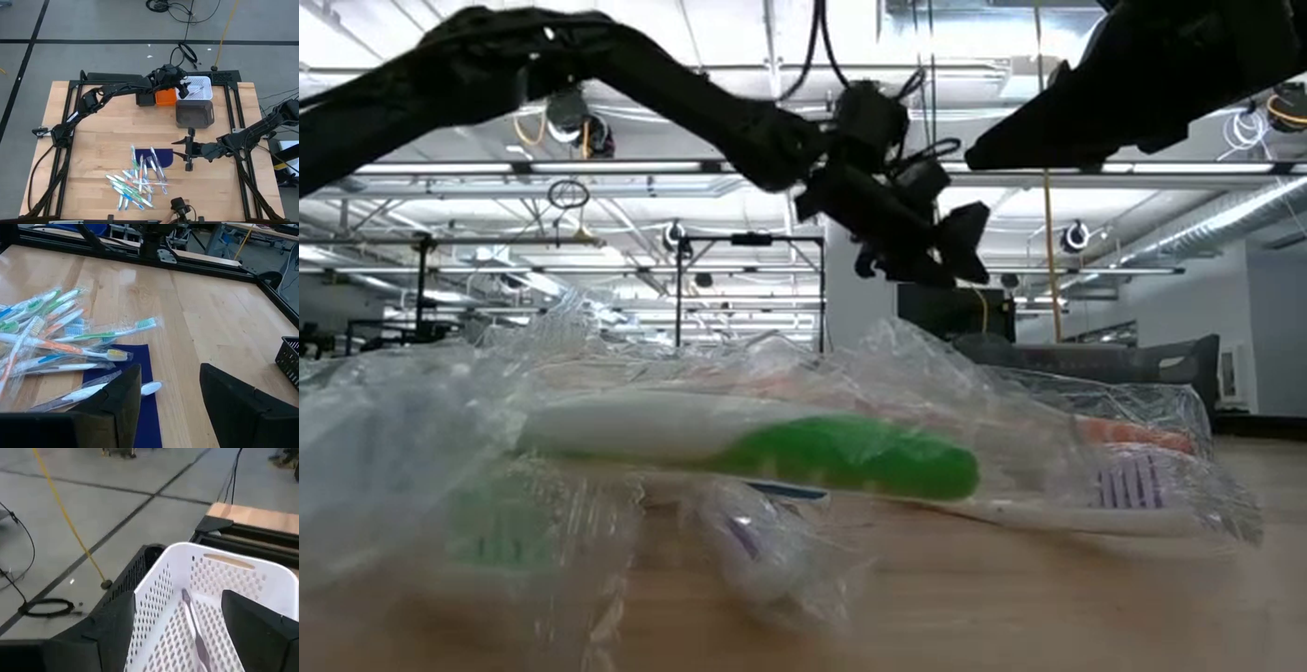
1. Looking down the gripper's axis, how far ahead of the tips is the white perforated basket at (219, 582) in millimetres? Use a full sentence.
In the pointing direction, the distance still to close between the jaws and the white perforated basket at (219, 582) is 149 mm.
2. aligned with the white perforated basket at (219, 582) within 40 mm? (Y/N)
N
